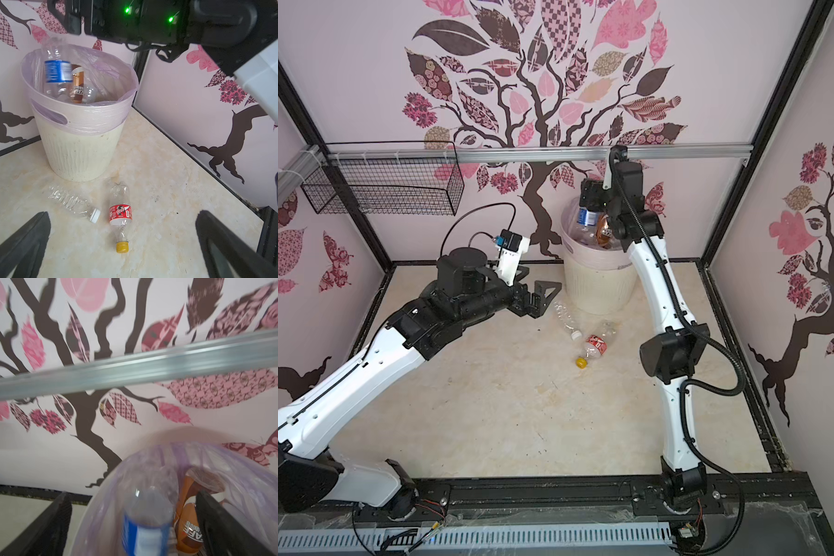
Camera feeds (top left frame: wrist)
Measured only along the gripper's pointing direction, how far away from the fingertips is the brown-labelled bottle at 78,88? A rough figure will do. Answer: Approximately 38 cm
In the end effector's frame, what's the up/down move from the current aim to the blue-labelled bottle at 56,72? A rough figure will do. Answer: Up by 5 cm
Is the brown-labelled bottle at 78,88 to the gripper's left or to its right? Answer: Left
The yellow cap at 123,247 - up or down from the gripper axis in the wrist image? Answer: Down
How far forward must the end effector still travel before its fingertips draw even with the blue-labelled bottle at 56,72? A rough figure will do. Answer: Approximately 29 cm
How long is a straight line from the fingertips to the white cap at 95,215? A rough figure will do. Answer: Approximately 36 cm
